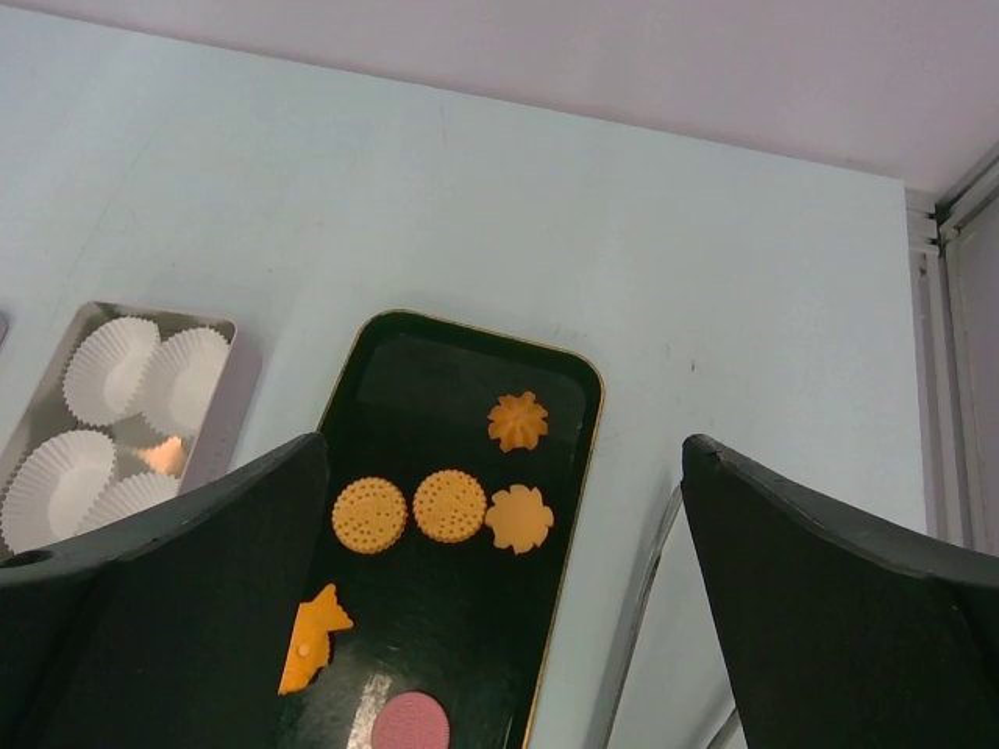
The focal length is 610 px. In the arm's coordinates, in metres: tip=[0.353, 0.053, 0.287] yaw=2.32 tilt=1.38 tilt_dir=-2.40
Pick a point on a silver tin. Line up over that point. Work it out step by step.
Silver tin: at (238, 334)
Going straight down, the gripper lands at: (492, 603)
Offset right in the image ≈ -0.172 m
Offset up in the image ≈ 0.163 m
Image right, in the arm's axes = (cos(yaw), sin(yaw)) = (cos(2.32), sin(2.32)) = (-0.681, 0.732)
Image up, in the arm's axes = (-sin(yaw), cos(yaw)) = (-0.732, -0.681)
Move = offset right × image right + offset up × image up = -0.172 × (-0.681, 0.732) + 0.163 × (-0.732, -0.681) = (-0.002, -0.237) m
Goal = tip + move = (0.353, 0.053) + (-0.002, -0.237) = (0.351, -0.184) m
Length of the move = √((-0.002)² + (-0.237)²) = 0.237 m
Lined up already (within 0.02 m)? 0.237 ≥ 0.02, so no
